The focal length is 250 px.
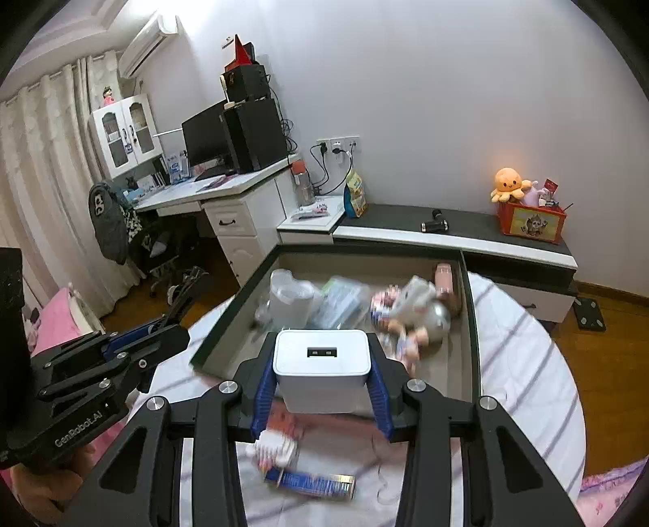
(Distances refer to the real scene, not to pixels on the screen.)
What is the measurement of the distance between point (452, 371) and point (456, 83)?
120.0 centimetres

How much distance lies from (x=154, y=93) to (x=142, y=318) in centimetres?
198.3

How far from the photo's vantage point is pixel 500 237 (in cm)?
87.9

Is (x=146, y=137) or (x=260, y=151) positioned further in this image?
(x=146, y=137)

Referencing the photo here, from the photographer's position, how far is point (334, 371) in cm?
9.1

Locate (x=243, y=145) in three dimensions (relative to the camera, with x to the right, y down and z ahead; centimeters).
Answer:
(-37.3, -65.0, 107.0)

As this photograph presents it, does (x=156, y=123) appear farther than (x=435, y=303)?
Yes

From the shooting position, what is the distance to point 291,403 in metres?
0.107

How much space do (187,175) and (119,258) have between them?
90.7 cm

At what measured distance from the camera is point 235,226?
114.9cm

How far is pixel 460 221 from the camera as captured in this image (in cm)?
104.1

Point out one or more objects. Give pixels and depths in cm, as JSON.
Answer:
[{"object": "blue flat packet", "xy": [312, 483], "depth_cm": 15.9}, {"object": "monitor", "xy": [207, 142], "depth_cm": 134.0}, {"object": "white USB charger block", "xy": [323, 367], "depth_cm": 9.2}, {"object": "red toy box", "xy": [531, 221], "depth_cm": 78.4}, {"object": "white cup", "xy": [290, 300], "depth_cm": 24.2}, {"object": "small pink-and-white brick toy", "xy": [276, 446], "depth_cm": 17.9}]

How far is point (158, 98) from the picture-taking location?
141.4cm

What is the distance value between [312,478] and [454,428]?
169 mm

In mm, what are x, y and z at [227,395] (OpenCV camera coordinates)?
(-30, 39, 72)

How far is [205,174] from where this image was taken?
4.825ft

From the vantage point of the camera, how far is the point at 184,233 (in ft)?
5.426

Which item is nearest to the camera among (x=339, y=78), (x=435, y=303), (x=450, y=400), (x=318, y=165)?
(x=450, y=400)
